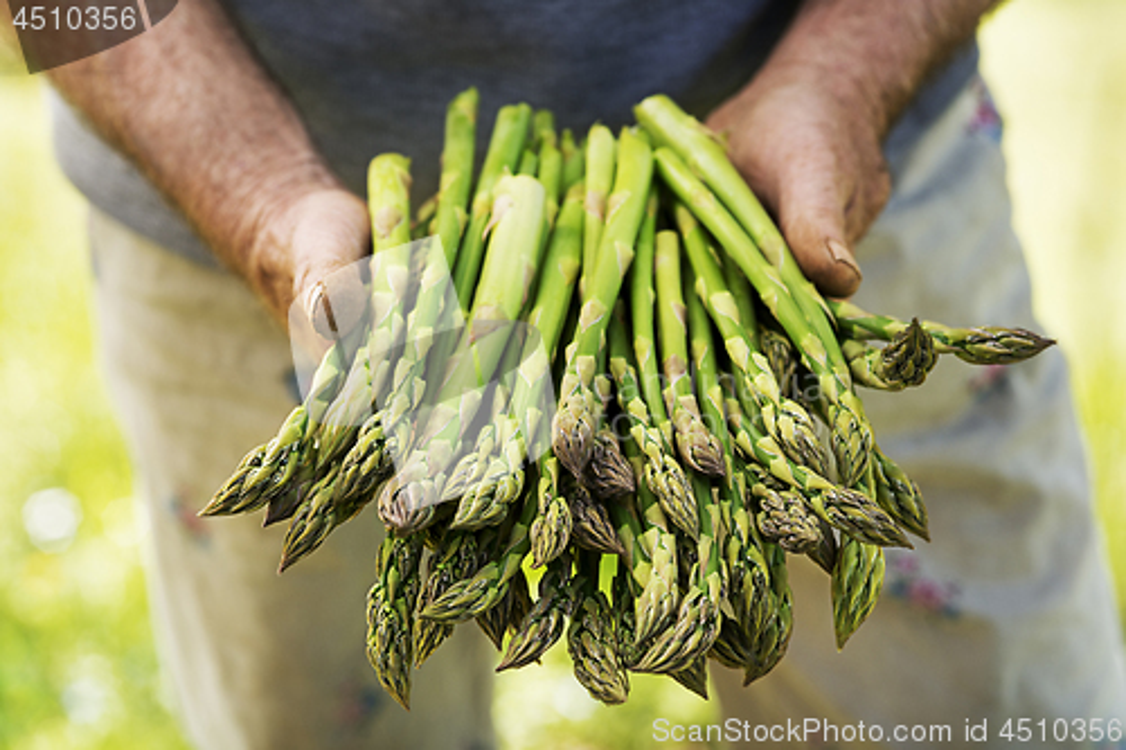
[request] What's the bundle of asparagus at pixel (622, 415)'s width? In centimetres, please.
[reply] Around 26.7 centimetres.
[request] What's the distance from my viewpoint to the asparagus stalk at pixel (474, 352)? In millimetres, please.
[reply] Around 466 millimetres.
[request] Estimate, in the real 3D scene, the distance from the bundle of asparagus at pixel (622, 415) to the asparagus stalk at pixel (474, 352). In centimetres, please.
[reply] Around 6.0 centimetres.
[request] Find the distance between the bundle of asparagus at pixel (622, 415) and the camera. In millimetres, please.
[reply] Around 472 millimetres.
